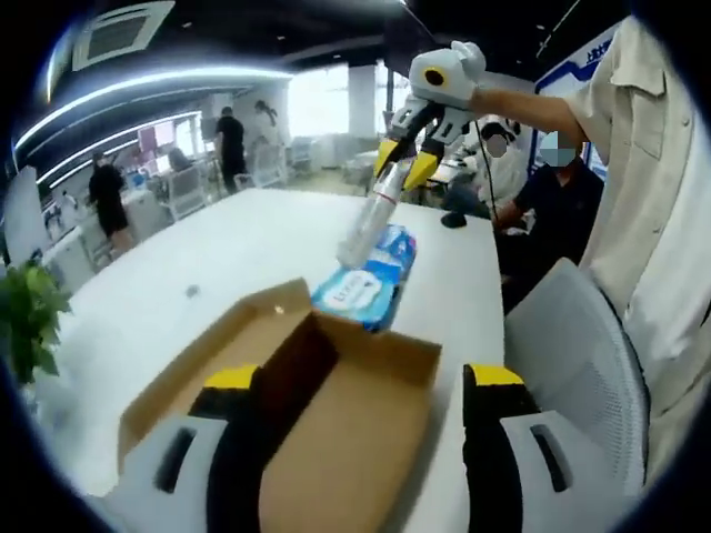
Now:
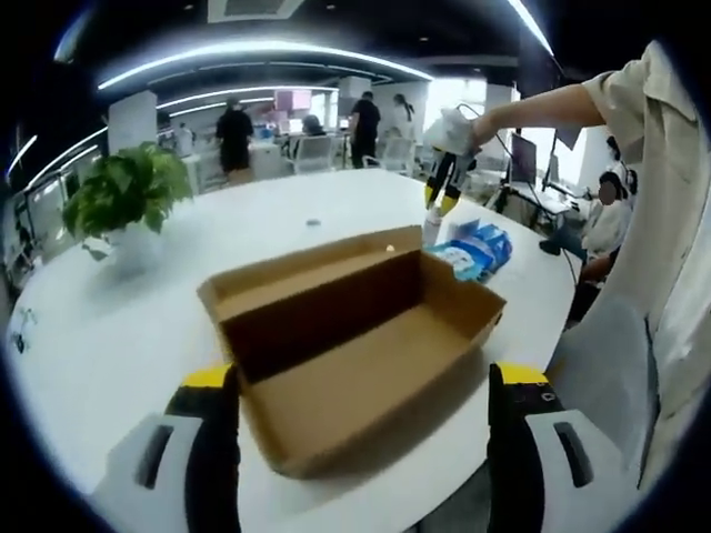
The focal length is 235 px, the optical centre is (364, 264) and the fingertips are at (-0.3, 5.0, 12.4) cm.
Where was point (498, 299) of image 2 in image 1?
[431, 343]
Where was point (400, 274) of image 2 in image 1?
[304, 348]
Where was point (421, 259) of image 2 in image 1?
[320, 319]
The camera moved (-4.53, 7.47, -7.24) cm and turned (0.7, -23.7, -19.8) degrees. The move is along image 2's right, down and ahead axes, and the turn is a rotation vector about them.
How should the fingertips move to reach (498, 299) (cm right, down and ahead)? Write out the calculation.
Same point in image 1: (431, 343)
Lens distortion: large, but it mostly cancels out here
With the camera's turn undone = (431, 343) rotated by (-0.7, 23.7, 19.8) degrees = (514, 404)
Parallax in y = 404 − 299 = 105 px
Pixels from centre = 404 − 264 = 140 px
Depth = (focal length × move down − pixels from centre × move ahead) / parallax = (235 × 7.47 − 140 × (-7.24)) / 105 = (1755.45 − (-1013.6)) / 105 = 2769.05 / 105 = 26.4 cm
Right of the camera ≈ 17.2 cm
Down from the camera ≈ 4.5 cm
Offset = (right, down, depth) − fingertips = (17.2, 4.5, 26.4) − (-0.3, 5.0, 12.4) = (17.5, -0.5, 14.0) cm
Between the fingers? no
